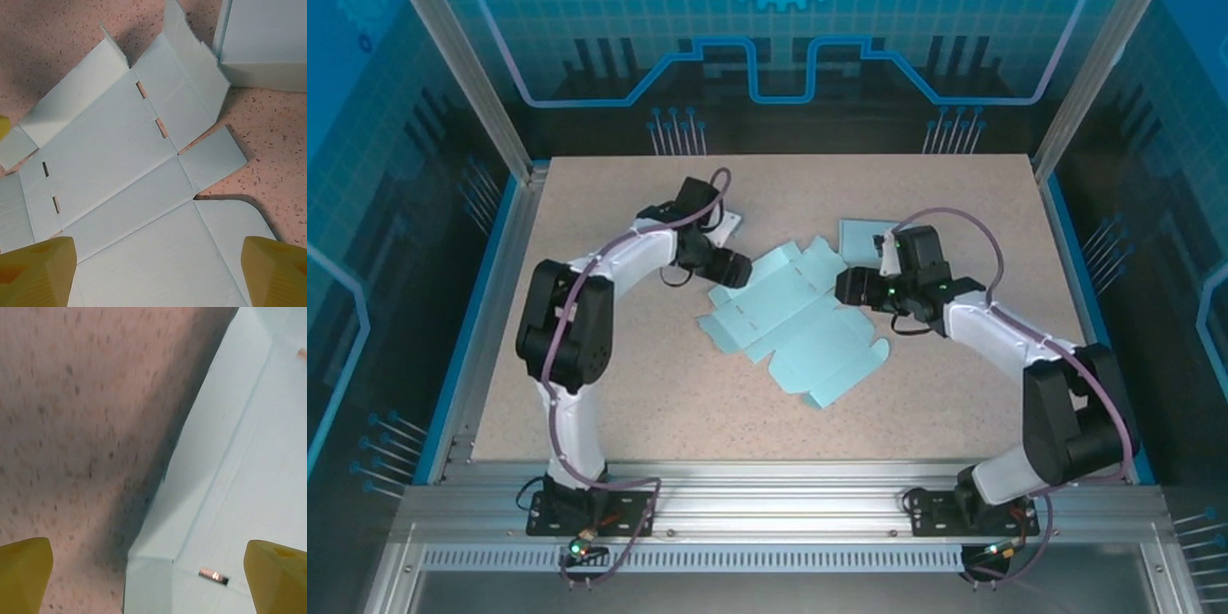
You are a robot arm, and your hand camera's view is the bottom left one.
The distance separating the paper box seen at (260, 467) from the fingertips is 9.7 cm.
